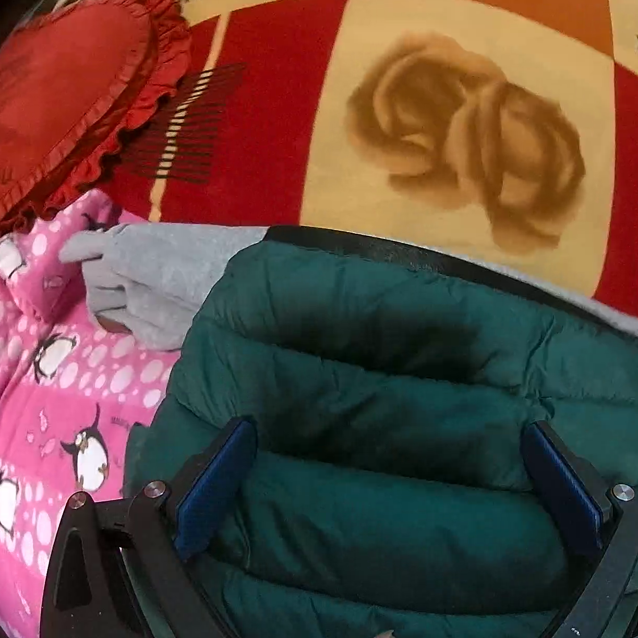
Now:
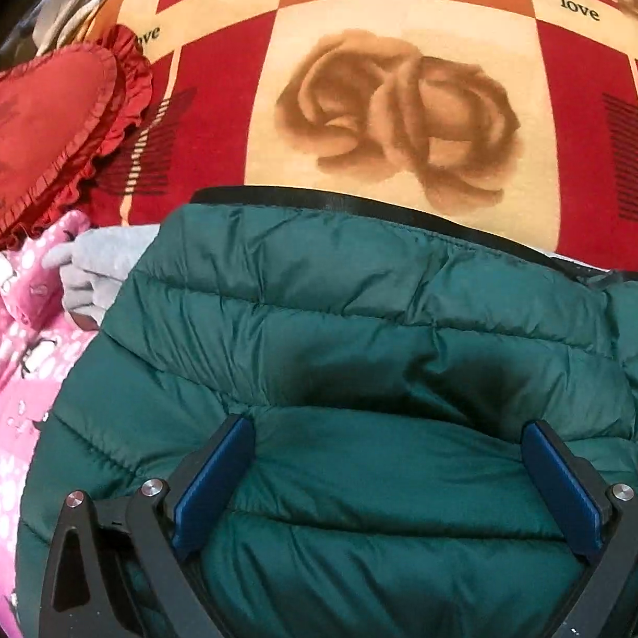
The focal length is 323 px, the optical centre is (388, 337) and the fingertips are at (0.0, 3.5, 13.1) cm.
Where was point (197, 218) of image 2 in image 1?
[287, 262]
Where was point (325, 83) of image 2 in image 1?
[403, 91]
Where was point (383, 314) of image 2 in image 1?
[502, 387]
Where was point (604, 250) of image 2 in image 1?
[632, 298]
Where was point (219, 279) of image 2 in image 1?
[321, 339]
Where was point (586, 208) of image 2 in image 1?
[625, 259]
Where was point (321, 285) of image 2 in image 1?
[448, 356]
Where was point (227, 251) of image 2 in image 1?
[332, 307]
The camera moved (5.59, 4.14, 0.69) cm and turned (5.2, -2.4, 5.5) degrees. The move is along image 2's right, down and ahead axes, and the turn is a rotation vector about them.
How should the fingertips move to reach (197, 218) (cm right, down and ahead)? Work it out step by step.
In image 1: (287, 262)
Lens distortion: too large to triangulate
Depth by eye ≈ 13.1 cm
Right of the camera ≈ -9.4 cm
Down from the camera ≈ -5.9 cm
From the fingertips = (right, down, depth) - fingertips = (-9.4, -5.9, 13.1) - (0.0, 3.5, 13.1) = (-9.4, -9.4, 0.0) cm
Would the fingertips close on that exact spot? no
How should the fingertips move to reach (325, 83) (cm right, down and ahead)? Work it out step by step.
In image 1: (403, 91)
Lens distortion: too large to triangulate
Depth by eye ≈ 20.6 cm
Right of the camera ≈ -5.4 cm
Down from the camera ≈ -21.5 cm
From the fingertips = (right, down, depth) - fingertips = (-5.4, -21.5, 20.6) - (0.0, 3.5, 13.1) = (-5.4, -25.0, 7.5) cm
Would the fingertips close on that exact spot? no
